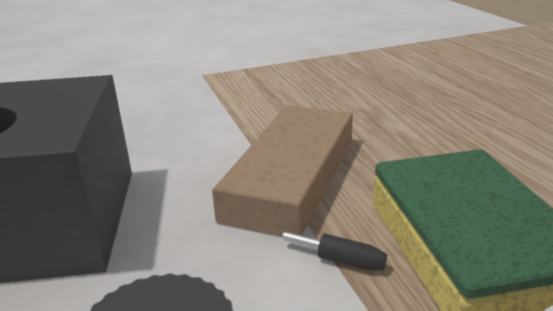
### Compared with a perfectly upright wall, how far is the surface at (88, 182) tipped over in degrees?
0

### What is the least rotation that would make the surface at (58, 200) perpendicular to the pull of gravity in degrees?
90

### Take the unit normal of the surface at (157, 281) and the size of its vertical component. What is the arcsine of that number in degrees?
90

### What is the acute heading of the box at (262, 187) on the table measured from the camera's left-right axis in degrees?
69

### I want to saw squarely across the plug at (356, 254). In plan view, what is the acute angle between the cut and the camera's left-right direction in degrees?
64

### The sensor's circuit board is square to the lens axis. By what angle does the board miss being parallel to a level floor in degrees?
61

